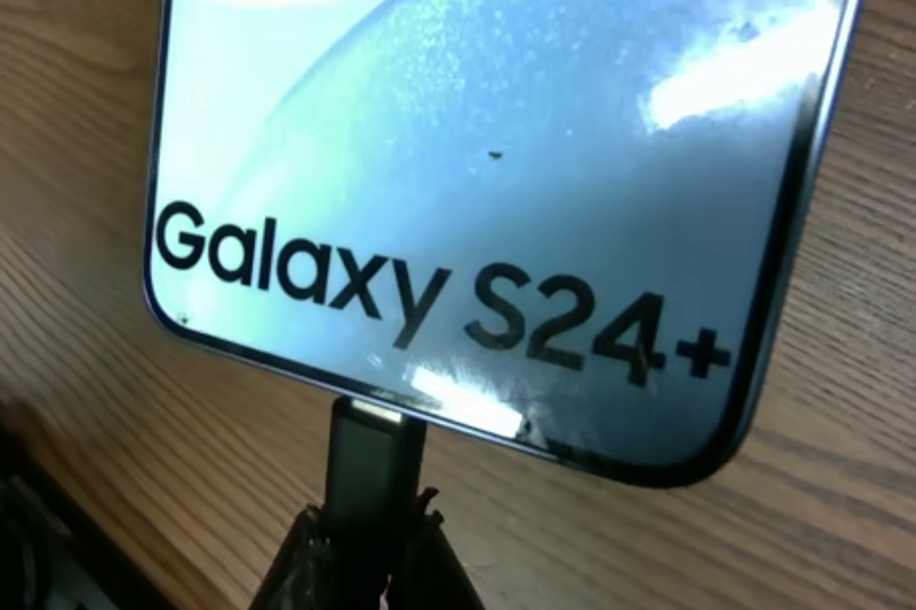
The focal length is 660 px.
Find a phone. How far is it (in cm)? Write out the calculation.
Location: (490, 134)
Opposite edges: (150, 171), (801, 218)
Span in the image = √((801 − 150)² + (218 − 171)²) = 653 px
Physical span ≈ 7.4 cm
Distance = focal length × physical span ÷ span in the image = 660 × 7.4 ÷ 653 = 7.5 cm
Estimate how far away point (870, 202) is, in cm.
19.7
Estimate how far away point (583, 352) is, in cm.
6.7
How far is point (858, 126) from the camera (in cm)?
20.0
